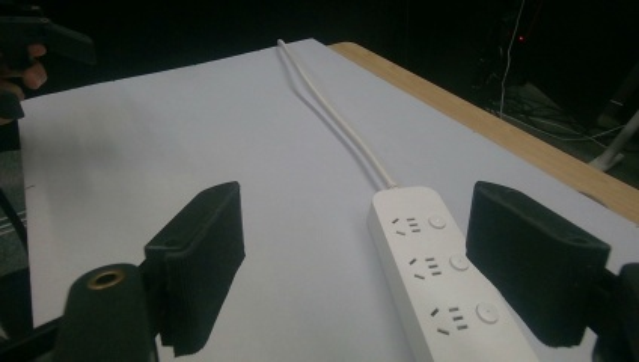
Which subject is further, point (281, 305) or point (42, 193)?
point (42, 193)

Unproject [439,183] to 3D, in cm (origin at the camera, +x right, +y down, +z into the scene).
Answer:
(13.6, 0.1, 36.6)

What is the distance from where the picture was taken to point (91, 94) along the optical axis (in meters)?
0.47

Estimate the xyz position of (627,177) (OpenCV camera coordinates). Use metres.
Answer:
(1.389, -0.022, 1.458)

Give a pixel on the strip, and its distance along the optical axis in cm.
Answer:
(439, 281), 24.1 cm

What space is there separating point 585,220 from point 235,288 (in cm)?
35.0

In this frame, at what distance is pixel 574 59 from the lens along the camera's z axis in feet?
5.03

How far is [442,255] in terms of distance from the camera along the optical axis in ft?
0.84

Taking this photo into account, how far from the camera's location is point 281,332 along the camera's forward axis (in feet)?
0.79

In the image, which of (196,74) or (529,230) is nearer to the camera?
(529,230)

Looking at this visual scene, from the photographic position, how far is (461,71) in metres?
1.81

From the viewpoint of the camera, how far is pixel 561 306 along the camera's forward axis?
67 mm

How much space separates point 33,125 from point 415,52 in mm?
1662

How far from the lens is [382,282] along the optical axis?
0.27 metres

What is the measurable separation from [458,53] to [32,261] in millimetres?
1936

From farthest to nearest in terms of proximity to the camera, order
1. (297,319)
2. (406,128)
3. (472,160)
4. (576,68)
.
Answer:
(576,68)
(406,128)
(472,160)
(297,319)

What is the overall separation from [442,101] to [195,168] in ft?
1.29

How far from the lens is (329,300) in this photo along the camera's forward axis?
0.26 m
